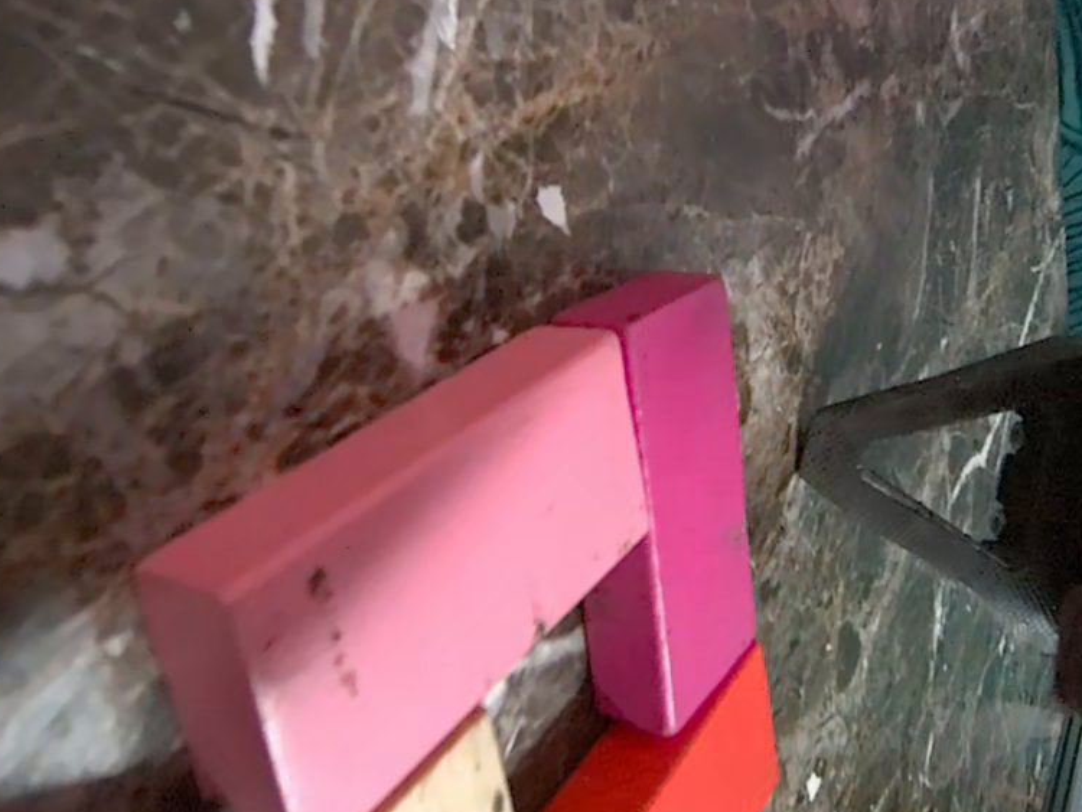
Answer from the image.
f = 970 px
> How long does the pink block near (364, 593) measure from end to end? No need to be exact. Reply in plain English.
At its longest, the pink block near (364, 593) measures roughly 6 cm.
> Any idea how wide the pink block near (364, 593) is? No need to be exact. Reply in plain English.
The width of the pink block near (364, 593) is 3 cm.
